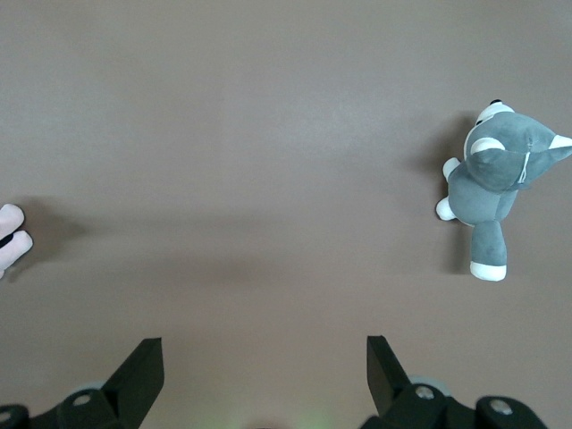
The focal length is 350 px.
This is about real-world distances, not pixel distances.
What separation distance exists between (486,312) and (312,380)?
0.36 metres

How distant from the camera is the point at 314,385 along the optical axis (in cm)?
68.5

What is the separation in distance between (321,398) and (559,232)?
551mm

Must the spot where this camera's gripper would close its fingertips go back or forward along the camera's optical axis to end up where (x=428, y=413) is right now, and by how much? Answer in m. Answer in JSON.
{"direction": "back", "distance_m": 0.069}

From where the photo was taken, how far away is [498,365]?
0.68 metres

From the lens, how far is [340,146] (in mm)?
611

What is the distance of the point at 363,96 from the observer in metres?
0.60

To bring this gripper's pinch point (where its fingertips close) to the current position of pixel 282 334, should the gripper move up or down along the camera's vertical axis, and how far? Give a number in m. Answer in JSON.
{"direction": "down", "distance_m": 0.170}

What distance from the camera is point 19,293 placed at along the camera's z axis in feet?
2.15

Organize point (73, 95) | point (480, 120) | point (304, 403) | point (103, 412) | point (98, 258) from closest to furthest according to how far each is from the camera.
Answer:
point (103, 412) < point (480, 120) < point (73, 95) < point (98, 258) < point (304, 403)

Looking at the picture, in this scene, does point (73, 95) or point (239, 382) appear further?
point (239, 382)

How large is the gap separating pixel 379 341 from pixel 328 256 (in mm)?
506

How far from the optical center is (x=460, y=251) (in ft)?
2.10

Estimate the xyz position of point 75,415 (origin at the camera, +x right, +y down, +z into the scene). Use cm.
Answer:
(-6.0, 5.6, 9.7)

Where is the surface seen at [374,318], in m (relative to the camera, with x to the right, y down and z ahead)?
(0.166, 0.197, 0.663)

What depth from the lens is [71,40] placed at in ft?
1.91

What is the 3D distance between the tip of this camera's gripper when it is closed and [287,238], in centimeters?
47.4

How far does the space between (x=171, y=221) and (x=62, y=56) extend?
33.4 centimetres

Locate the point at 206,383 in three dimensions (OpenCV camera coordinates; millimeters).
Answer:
(-162, 335, 684)

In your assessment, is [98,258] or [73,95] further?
[98,258]

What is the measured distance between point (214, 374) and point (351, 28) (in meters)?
0.69

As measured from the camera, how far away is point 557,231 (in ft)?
2.08

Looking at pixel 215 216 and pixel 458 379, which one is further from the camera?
pixel 458 379

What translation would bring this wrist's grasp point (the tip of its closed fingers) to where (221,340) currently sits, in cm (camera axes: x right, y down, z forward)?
(-11.9, 18.3, 50.6)

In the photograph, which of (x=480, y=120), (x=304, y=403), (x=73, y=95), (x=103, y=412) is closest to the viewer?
(x=103, y=412)

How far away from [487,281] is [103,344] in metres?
0.75

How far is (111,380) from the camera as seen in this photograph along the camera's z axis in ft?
0.38
